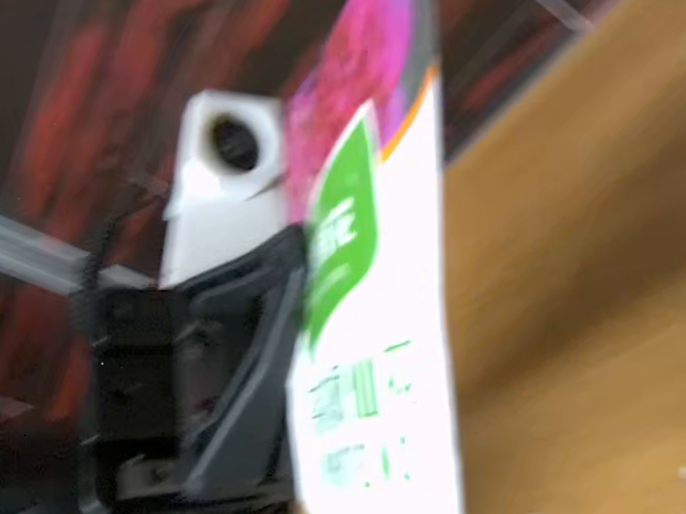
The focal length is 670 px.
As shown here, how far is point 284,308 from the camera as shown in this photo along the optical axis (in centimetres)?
18.1

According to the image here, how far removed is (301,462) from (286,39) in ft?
1.78

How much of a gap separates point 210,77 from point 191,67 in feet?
0.06

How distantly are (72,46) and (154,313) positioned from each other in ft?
1.83

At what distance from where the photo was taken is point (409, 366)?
120 mm

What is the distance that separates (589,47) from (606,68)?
4.1 centimetres

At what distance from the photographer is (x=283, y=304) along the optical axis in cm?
18.1

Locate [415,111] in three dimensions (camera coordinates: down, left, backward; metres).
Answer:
(-0.024, -0.014, -0.122)

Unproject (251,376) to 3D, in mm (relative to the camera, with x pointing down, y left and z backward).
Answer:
(32, 25, -193)

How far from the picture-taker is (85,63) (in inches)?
28.78

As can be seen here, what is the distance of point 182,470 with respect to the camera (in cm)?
22.3

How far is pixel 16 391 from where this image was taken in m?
0.91

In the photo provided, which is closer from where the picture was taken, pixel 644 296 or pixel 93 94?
pixel 644 296

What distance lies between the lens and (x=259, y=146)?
266 millimetres

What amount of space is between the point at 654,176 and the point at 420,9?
1.212ft

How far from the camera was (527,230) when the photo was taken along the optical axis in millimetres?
538

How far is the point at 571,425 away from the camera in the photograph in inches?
16.23

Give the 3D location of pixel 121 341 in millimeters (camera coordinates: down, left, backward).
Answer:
(27, 71, -230)

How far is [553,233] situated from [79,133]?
55.9 cm
